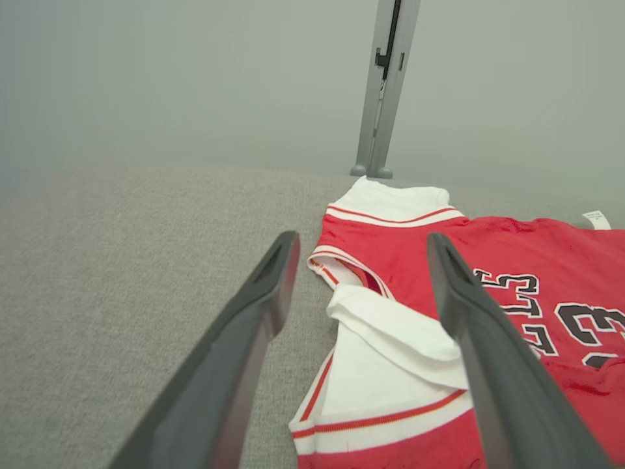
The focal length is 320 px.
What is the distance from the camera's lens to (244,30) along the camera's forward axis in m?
0.620

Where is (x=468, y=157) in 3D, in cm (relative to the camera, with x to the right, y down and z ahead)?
(39.9, -19.9, 76.7)

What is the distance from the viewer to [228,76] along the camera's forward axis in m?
0.672

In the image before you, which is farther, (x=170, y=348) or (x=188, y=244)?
(x=188, y=244)

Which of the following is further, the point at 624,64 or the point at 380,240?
the point at 624,64

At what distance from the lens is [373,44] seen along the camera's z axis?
628mm

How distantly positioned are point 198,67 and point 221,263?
0.542 metres

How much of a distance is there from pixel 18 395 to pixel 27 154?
30.96 inches

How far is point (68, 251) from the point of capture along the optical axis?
0.301m

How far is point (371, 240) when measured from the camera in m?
0.320

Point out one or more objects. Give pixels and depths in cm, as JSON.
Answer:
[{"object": "jersey", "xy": [588, 294], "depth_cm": 27.5}, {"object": "white sleeve", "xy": [387, 365], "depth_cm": 20.4}]

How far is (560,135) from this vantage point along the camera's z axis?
2.377ft

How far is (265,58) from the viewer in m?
0.650

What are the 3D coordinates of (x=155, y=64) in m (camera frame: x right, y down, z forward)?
(-0.315, -0.343, 0.661)

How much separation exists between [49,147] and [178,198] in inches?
23.83

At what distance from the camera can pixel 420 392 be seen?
19.3 centimetres

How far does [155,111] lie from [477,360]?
0.805 metres

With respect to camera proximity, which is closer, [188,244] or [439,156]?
[188,244]
